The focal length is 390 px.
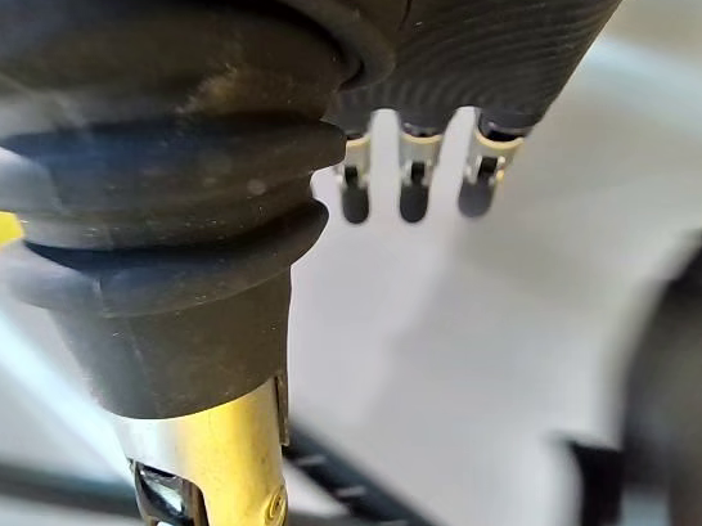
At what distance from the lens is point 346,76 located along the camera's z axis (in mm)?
71

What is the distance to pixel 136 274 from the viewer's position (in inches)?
2.35

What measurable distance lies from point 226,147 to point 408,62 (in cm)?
5.0

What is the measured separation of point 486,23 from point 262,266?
6.2 centimetres

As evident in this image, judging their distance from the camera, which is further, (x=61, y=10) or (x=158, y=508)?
(x=158, y=508)

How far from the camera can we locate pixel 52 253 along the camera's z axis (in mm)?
63

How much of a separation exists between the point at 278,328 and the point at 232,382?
0.049ft

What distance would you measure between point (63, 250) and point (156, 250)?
0.048 feet

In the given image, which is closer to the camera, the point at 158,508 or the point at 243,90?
the point at 243,90

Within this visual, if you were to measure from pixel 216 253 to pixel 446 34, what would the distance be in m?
0.061

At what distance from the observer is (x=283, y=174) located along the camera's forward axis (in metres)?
0.066

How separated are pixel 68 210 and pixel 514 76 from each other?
0.095 metres

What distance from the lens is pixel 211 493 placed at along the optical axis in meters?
0.090

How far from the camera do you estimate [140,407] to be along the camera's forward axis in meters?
0.081

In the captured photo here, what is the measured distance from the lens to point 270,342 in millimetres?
85

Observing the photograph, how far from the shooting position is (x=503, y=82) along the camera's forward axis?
0.095 meters

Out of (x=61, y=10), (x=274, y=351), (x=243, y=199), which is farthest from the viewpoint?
(x=274, y=351)

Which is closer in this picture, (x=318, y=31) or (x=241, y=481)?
(x=318, y=31)

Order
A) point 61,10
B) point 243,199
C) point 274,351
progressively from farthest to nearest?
1. point 274,351
2. point 243,199
3. point 61,10

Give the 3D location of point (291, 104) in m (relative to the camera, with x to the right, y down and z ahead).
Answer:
(-0.010, -0.025, 0.062)

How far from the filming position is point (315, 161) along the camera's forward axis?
0.236ft

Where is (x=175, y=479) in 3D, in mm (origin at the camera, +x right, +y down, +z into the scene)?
(-39, 48, 88)

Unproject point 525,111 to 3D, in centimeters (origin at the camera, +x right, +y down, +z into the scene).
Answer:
(4.9, -4.3, 10.8)
